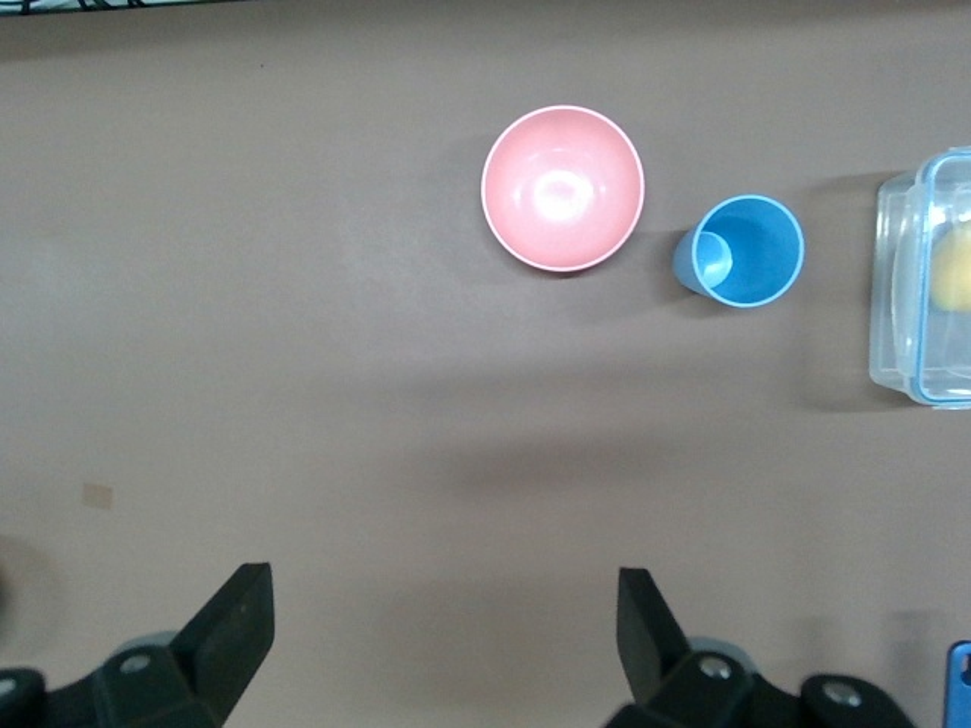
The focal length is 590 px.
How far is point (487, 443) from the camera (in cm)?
56.8
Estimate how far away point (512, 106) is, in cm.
53.3
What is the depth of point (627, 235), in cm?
49.0
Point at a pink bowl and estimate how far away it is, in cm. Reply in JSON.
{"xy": [562, 175], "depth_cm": 52.6}
